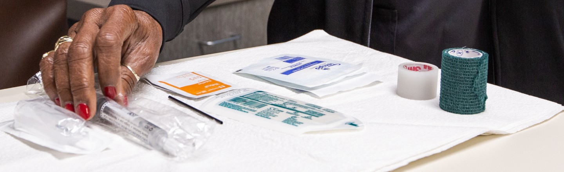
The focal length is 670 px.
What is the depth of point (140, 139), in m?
0.66
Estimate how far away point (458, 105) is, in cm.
71.1
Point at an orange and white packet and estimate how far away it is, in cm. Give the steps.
Pixel: (190, 84)
Edges: (145, 77), (238, 88)
Span in the image = √((238 - 145)² + (88 - 77)²) = 94 px
Physical span ≈ 11.3 cm
Depth = focal length · physical span / span in the image = 670 · 11.3 / 94 = 80.5 cm
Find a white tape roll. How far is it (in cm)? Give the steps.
Pixel: (417, 81)
Edges: (397, 79), (437, 82)
Span in the image = √((437 - 397)² + (82 - 79)²) = 40 px
Physical span ≈ 4.4 cm
Depth = focal length · physical span / span in the image = 670 · 4.4 / 40 = 73.7 cm
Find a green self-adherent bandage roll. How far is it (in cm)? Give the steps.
Pixel: (463, 81)
Edges: (462, 114), (465, 48)
Span in the image = √((465 - 462)² + (114 - 48)²) = 66 px
Physical span ≈ 6.9 cm
Depth = focal length · physical span / span in the image = 670 · 6.9 / 66 = 70.0 cm
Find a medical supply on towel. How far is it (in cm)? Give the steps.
Pixel: (279, 112)
Edges: (205, 102), (363, 127)
Span in the image = √((363 - 205)² + (127 - 102)²) = 160 px
Physical span ≈ 17.0 cm
Depth = focal length · physical span / span in the image = 670 · 17.0 / 160 = 71.2 cm
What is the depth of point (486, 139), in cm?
67.6
